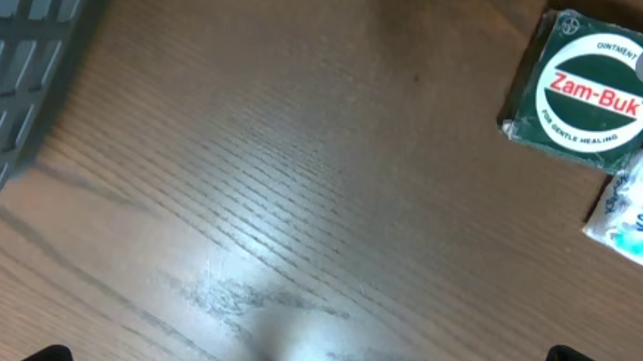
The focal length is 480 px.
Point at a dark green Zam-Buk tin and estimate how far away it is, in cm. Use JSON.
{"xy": [589, 95], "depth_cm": 22.8}
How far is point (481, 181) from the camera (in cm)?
27.0
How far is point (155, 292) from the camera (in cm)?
31.8
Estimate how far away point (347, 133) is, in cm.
27.4
